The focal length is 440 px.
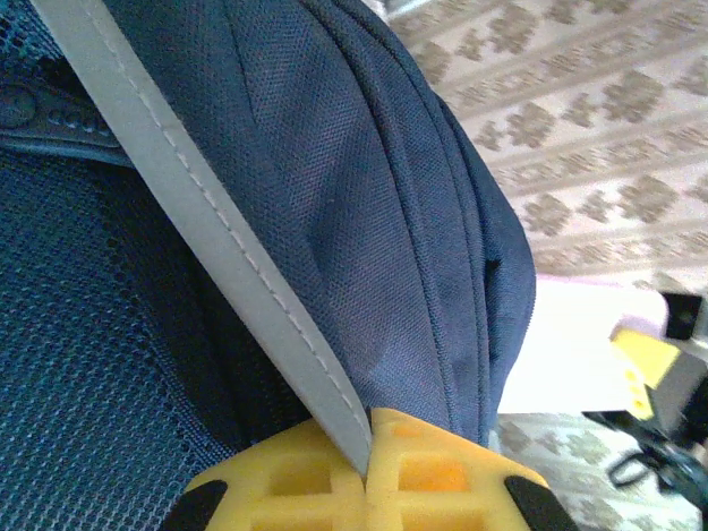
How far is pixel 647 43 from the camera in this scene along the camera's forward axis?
0.56 metres

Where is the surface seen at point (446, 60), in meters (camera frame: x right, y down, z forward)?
(0.150, -0.332, 0.712)

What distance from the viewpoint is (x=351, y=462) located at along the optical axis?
0.07 meters

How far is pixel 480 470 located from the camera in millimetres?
65

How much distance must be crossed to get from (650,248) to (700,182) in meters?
0.10

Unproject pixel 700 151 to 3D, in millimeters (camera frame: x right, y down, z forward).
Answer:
(448, -148, 562)

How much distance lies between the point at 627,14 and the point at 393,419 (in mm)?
688

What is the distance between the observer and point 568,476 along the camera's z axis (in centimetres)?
80.8

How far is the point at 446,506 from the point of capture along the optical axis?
0.189ft

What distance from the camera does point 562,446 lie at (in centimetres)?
79.6

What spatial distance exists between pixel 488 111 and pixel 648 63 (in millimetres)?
215

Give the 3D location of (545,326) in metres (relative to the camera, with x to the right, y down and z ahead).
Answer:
(0.125, 0.040, 0.285)

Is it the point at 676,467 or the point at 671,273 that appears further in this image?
the point at 671,273

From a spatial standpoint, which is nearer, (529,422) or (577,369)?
(577,369)

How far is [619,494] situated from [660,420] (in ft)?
2.02

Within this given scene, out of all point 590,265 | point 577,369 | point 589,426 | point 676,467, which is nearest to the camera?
point 577,369

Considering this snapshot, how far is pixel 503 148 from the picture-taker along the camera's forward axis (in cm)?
70.0

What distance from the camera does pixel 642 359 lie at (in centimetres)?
29.6

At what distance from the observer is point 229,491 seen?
6.1 centimetres

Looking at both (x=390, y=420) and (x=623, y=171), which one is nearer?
(x=390, y=420)

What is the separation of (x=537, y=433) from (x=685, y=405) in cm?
57.2

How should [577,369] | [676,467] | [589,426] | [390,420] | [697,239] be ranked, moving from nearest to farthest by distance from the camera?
[390,420] < [577,369] < [676,467] < [697,239] < [589,426]

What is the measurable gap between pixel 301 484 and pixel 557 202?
27.54 inches
